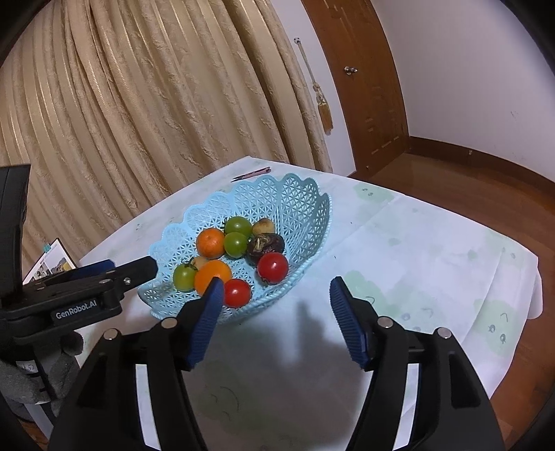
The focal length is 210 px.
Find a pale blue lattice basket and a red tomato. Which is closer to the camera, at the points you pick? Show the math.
Pale blue lattice basket: pixel (293, 202), depth ≈ 25.3 cm
Red tomato: pixel (272, 266), depth ≈ 18.6 cm
Compare the depths: 18.6 < 25.3
Closer to the camera: red tomato
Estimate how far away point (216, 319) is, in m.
0.095
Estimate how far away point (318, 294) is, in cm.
17.4
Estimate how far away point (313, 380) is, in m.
0.116
